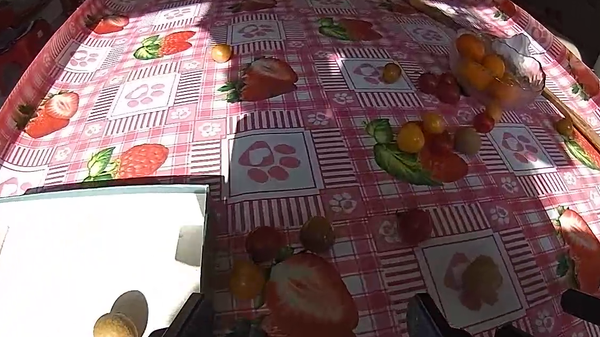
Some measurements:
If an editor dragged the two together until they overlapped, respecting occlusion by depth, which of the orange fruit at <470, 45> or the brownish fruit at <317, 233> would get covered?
the orange fruit
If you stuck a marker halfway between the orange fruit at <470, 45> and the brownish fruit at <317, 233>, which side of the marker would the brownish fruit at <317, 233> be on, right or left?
left
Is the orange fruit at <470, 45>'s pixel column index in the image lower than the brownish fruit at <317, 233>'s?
no
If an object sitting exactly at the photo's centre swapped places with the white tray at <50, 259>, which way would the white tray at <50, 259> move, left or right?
right
